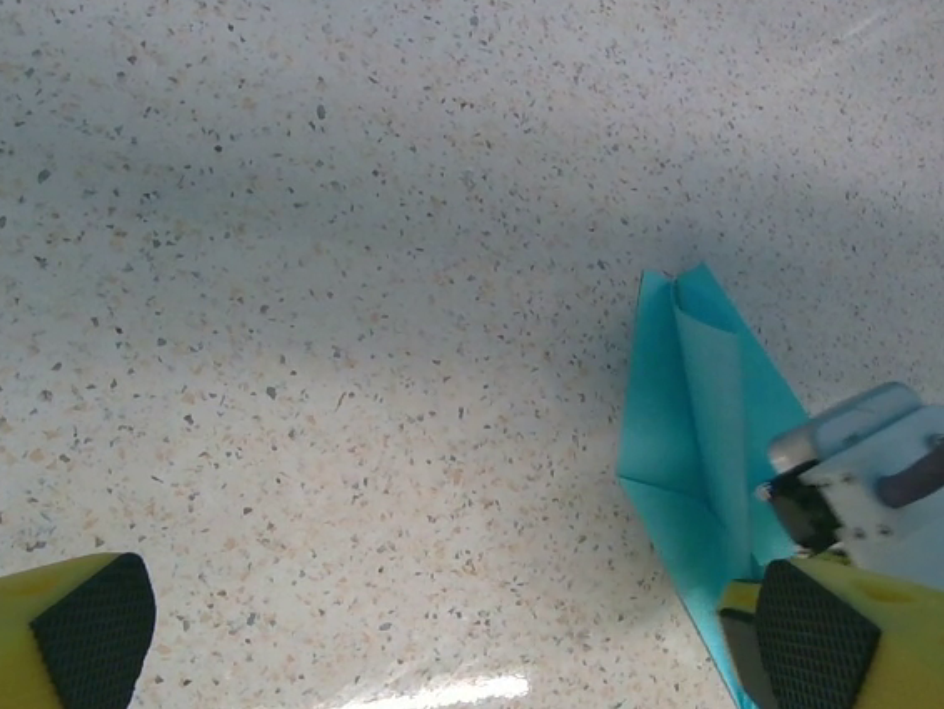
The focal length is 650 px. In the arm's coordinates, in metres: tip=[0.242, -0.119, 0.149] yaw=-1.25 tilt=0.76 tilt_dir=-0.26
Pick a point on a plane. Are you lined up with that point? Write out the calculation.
Plane: pixel (694, 436)
Spot straight below the gripper: (258, 505)
Gap right in the image ≈ 0.198 m
Gap up in the image ≈ 0.026 m
Image right, in the arm's axes = (cos(yaw), sin(yaw)) = (cos(-1.25), sin(-1.25)) = (0.315, -0.949)
Image up, in the arm's axes = (-sin(yaw), cos(yaw)) = (0.949, 0.315)
Move = gap right × image right + gap up × image up = 0.198 × (0.315, -0.949) + 0.026 × (0.949, 0.315) = (0.087, -0.180) m
Goal = tip + move = (0.242, -0.119) + (0.087, -0.180) = (0.329, -0.299) m
Distance to move = √(0.087² + (-0.180)²) = 0.200 m
Lined up (within 0.02 m)? 0.200 ≥ 0.02, so no
